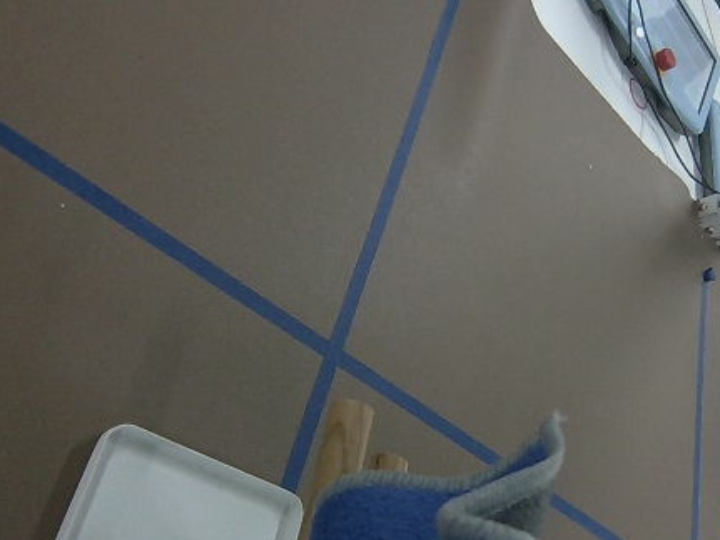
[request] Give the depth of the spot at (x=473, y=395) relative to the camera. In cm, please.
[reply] Approximately 50.2 centimetres.
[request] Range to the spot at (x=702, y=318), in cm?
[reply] About 75.3 centimetres from the camera.
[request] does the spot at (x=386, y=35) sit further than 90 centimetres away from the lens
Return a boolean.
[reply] False
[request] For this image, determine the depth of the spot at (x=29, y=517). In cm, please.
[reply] Around 31.4 centimetres.
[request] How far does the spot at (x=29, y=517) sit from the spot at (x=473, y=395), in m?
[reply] About 0.278 metres.
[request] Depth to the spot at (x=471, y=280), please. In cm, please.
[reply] Close to 53.3 centimetres.
